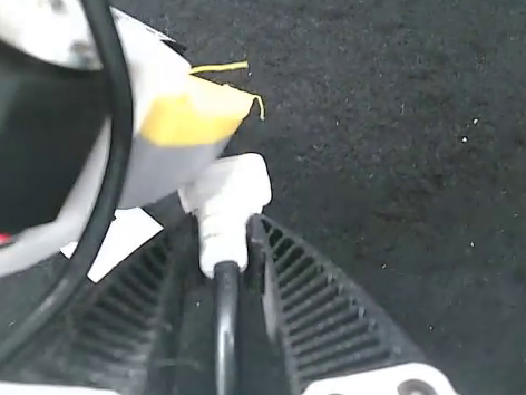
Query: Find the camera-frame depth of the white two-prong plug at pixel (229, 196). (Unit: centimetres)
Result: 13.0 cm
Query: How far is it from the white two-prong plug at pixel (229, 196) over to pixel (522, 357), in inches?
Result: 5.4 in
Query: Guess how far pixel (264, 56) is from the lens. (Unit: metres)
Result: 0.224 m
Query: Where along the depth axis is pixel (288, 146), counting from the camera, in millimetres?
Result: 214 mm
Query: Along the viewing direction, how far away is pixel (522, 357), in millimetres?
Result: 195 mm
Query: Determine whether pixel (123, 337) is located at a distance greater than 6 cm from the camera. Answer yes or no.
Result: Yes
